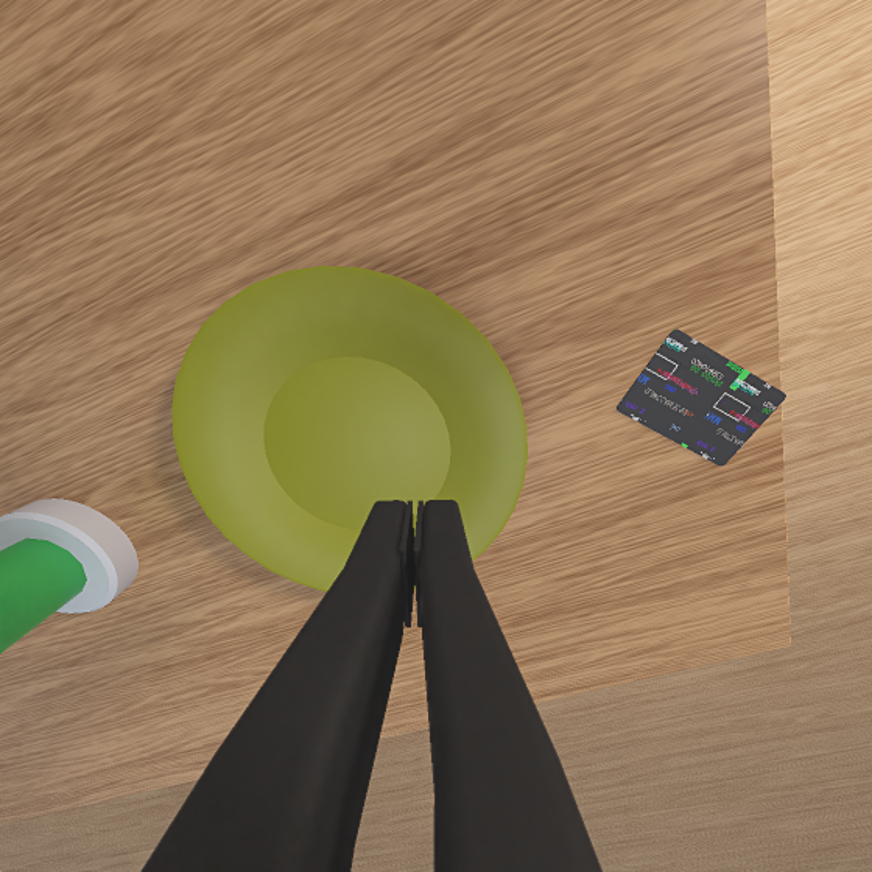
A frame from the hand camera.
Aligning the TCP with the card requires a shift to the right.
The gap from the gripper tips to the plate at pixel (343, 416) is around 5.0 inches.
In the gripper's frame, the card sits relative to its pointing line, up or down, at 0.3 inches up.
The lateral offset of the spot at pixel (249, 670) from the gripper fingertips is 6.4 inches left.
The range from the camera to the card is 7.7 inches.
